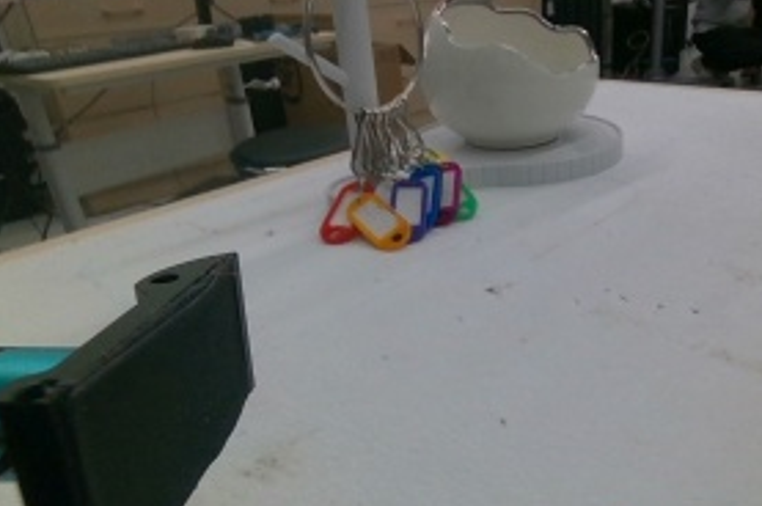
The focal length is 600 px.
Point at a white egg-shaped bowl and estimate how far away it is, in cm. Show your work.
Position in the image: (510, 64)
Endpoints: (424, 48), (581, 107)
Size in pixels = √((581 − 424)² + (107 − 48)²) = 168 px
Physical size ≈ 11.7 cm
Depth = focal length × physical size ÷ size in pixels = 600 × 11.7 ÷ 168 = 41.8 cm
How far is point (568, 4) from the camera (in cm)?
325.9
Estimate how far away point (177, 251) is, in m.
0.33
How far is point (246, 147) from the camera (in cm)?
132.5
